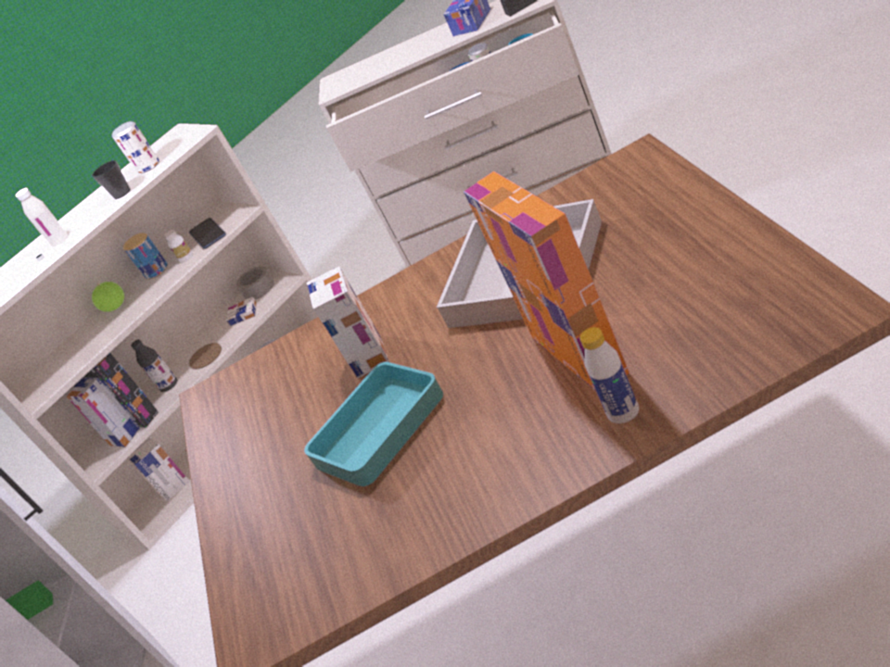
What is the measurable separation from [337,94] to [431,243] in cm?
50.1

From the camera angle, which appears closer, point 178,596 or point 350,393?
point 350,393

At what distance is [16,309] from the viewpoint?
2.54 meters

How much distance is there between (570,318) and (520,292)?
0.15m

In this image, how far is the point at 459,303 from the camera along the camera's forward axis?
1.68 meters

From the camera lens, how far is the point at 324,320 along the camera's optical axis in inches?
64.75

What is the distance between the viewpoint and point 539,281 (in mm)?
1374

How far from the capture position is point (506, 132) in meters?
2.62

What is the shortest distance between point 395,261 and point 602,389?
203.5 centimetres

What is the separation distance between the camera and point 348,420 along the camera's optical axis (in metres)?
1.63

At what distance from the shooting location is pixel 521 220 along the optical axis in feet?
4.32

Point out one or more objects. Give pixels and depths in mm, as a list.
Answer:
- box (347, 321): 1656 mm

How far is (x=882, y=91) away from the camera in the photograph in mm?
2940

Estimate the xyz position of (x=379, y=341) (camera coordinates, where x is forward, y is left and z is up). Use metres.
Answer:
(1.729, 0.114, -0.014)

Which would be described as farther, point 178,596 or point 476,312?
point 178,596

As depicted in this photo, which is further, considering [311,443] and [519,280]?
[311,443]

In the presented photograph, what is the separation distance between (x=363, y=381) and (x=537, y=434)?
1.124ft

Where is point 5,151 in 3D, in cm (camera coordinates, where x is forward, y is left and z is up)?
(396.2, 175.5, 72.7)
